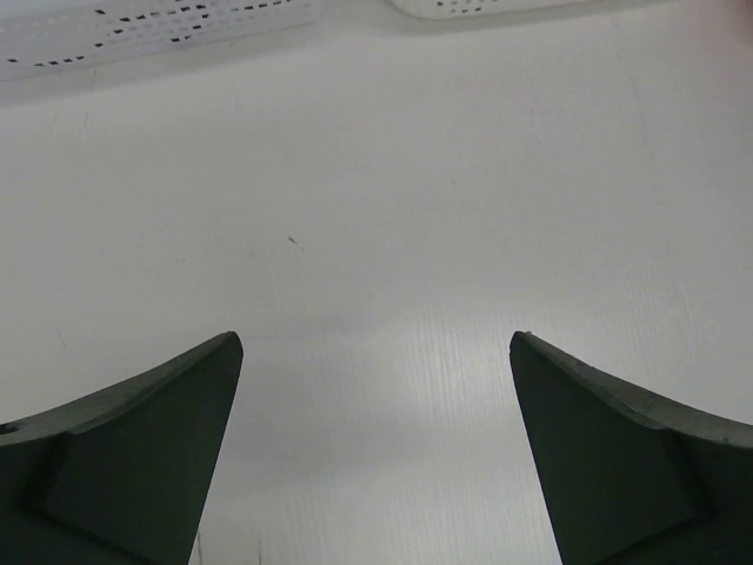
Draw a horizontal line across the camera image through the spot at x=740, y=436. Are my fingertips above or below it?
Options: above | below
above

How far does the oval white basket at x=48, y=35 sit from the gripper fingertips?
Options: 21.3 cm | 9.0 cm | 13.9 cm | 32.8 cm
32.8 cm

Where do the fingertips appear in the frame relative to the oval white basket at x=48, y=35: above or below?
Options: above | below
below

